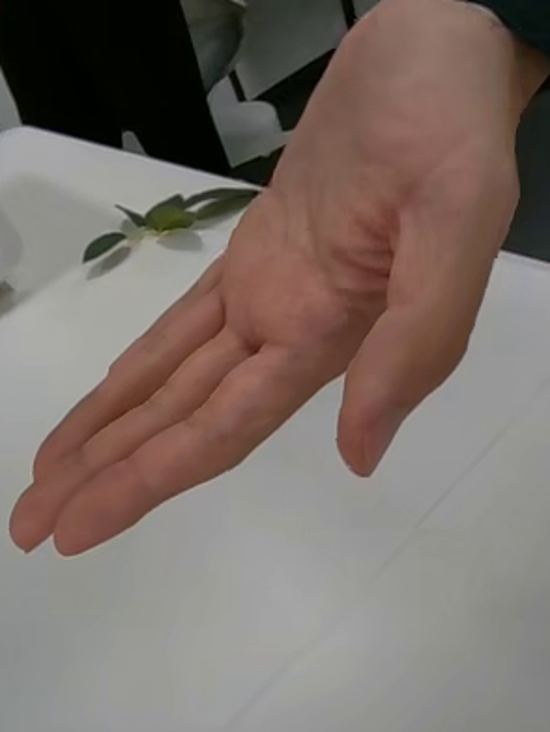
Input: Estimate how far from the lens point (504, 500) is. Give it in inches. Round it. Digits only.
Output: 13
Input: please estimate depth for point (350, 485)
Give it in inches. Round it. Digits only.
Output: 15
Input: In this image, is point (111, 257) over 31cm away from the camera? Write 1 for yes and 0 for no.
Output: 1
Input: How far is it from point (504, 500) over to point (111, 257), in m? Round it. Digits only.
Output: 0.43
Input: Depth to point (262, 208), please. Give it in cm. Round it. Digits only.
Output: 22
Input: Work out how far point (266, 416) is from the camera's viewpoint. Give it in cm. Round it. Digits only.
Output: 19
